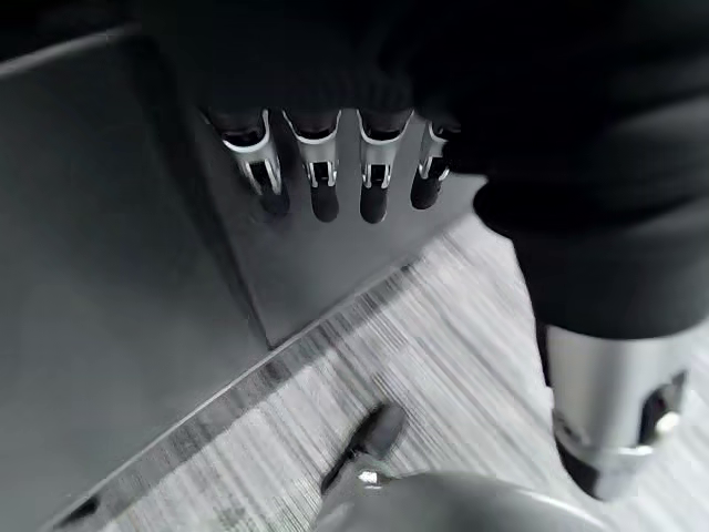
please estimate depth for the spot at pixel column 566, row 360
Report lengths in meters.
Approximately 0.096 meters.
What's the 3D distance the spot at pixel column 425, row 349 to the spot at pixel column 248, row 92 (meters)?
Approximately 0.629 meters.
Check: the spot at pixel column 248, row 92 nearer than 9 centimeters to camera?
Yes.
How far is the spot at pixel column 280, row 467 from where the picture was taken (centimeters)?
Approximately 58.2 centimeters.
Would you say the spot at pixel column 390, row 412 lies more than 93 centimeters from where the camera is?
No.
